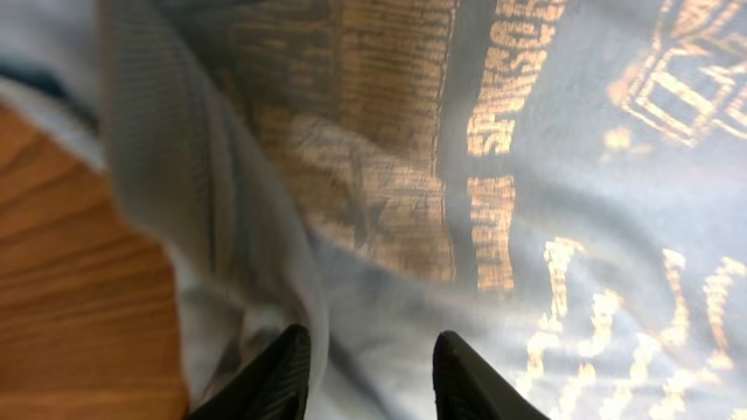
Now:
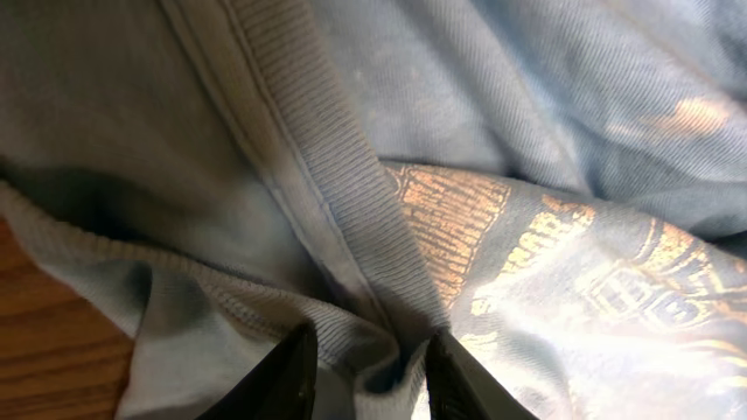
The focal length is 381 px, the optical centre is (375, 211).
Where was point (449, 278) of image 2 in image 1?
[424, 108]
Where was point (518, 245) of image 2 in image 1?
[494, 45]
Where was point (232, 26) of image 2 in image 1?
out of view
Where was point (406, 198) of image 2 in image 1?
[350, 23]
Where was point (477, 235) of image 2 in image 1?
[440, 45]
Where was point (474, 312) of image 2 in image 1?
[474, 151]
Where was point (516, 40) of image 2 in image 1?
out of view
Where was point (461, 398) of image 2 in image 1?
on the gripper
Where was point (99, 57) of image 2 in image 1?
out of view
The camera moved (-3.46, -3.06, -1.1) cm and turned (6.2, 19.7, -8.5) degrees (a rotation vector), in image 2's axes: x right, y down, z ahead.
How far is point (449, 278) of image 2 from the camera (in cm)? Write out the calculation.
Match in image 1: (424, 108)
Lens distortion: small
Without the rotation = (424, 108) rotated by (-6.2, -19.7, 8.5) degrees = (304, 149)
Shift in x = 304 - 449 = -145 px
Pixels from centre = 304 - 375 = -71 px
Depth = (focal length * move right - pixels from centre * move ahead) / shift = (381 * (-3.46) - (-71) * (-1.1)) / (-145) = (-1318.26 - 78.1) / (-145) = -1396.36 / (-145) = 9.6 cm
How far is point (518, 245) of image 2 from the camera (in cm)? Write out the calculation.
Match in image 1: (494, 45)
Lens distortion: small
Without the rotation = (494, 45) rotated by (-6.2, -19.7, 8.5) degrees = (376, 108)
Shift in x = 376 - 518 = -142 px
Pixels from centre = 376 - 375 = 1 px
Depth = (focal length * move right - pixels from centre * move ahead) / shift = (381 * (-3.46) - 1 * (-1.1)) / (-142) = (-1318.26 - (-1.1)) / (-142) = -1317.16 / (-142) = 9.3 cm
